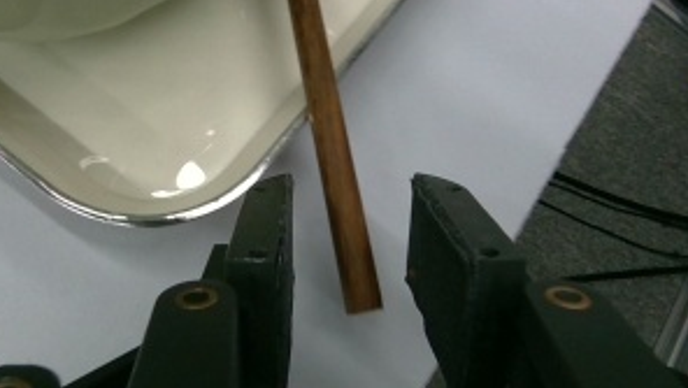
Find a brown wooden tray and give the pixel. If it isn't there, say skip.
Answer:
skip
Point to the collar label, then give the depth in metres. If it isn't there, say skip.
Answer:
skip
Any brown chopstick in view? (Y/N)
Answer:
Y
